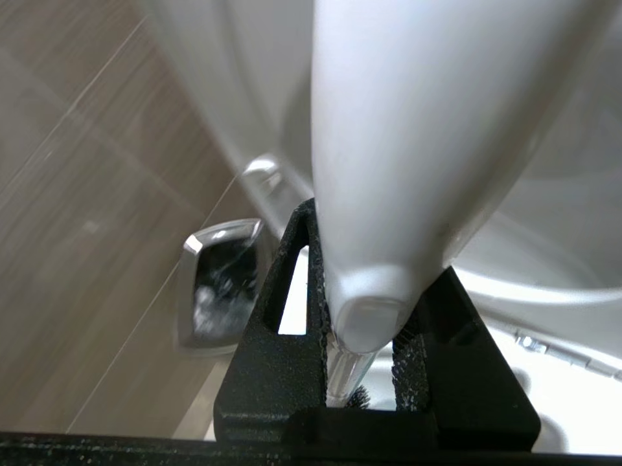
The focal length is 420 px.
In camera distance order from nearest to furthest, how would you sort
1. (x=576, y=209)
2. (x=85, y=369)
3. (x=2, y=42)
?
(x=576, y=209) → (x=2, y=42) → (x=85, y=369)

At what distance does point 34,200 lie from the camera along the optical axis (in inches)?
21.85

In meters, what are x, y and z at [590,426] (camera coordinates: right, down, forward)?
(0.231, 0.160, 0.338)

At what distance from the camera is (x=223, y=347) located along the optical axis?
2.143ft

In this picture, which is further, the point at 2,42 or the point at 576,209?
the point at 2,42

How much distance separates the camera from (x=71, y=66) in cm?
54.0

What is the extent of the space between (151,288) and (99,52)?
38.6 centimetres

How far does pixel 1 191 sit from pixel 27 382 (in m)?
0.29

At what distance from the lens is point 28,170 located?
539 mm

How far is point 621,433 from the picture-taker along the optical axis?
0.33 metres

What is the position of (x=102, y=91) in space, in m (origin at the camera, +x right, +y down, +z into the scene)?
(-0.289, -0.196, 0.576)

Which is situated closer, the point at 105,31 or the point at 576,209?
the point at 576,209

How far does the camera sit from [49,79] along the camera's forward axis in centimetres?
52.5

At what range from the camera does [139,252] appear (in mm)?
700

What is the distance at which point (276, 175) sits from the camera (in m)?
0.34

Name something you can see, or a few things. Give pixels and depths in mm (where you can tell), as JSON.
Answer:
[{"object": "wall tiles", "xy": [30, 195], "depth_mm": 549}, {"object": "toilet brush", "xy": [418, 162]}]

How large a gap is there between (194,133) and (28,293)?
0.34 meters

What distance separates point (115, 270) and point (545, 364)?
0.61 meters
